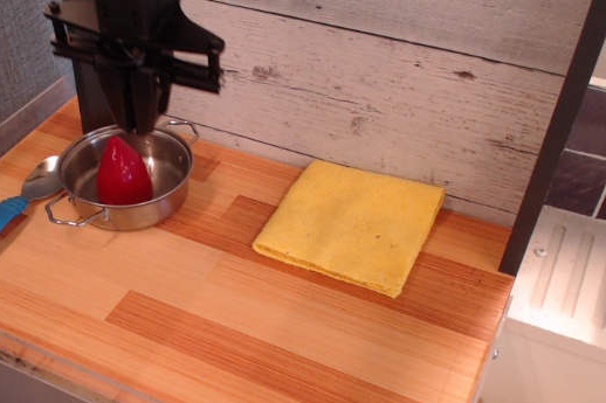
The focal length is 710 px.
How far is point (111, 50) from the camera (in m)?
0.39
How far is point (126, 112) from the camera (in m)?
0.42
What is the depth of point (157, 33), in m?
0.38
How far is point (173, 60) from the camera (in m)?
0.39
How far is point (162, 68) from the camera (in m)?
0.39
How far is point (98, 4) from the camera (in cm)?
36.3
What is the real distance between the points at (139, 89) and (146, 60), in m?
0.02
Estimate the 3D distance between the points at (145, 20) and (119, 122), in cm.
7.6
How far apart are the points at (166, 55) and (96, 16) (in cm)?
4.3
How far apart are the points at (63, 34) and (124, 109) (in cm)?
5.3
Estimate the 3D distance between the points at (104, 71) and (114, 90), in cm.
1.3
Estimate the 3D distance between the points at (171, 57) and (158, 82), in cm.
1.7
